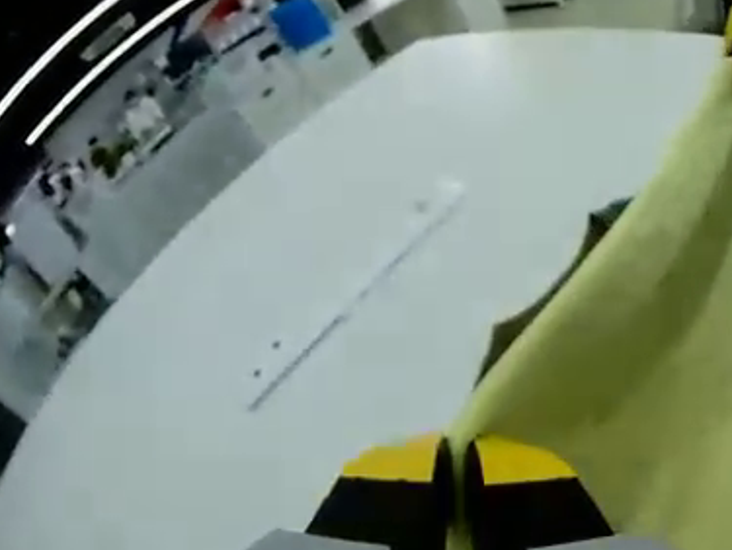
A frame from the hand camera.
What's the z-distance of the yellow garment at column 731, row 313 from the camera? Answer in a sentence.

Along the camera's viewing axis, the yellow garment at column 731, row 313 is 5.7in out.

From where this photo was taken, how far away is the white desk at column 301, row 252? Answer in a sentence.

The photo places the white desk at column 301, row 252 at a depth of 19.0in.

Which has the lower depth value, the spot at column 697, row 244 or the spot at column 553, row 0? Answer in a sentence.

Depth-wise, of the spot at column 697, row 244 and the spot at column 553, row 0, the nearer is the spot at column 697, row 244.

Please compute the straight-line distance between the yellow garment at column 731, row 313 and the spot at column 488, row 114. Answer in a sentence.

As the crow flies, the yellow garment at column 731, row 313 to the spot at column 488, row 114 is 16.2in.

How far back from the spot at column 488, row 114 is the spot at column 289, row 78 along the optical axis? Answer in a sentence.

The depth of the spot at column 289, row 78 exceeds that of the spot at column 488, row 114 by 61.4in.

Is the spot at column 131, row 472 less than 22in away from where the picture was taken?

Yes

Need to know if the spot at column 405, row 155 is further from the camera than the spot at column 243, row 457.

Yes

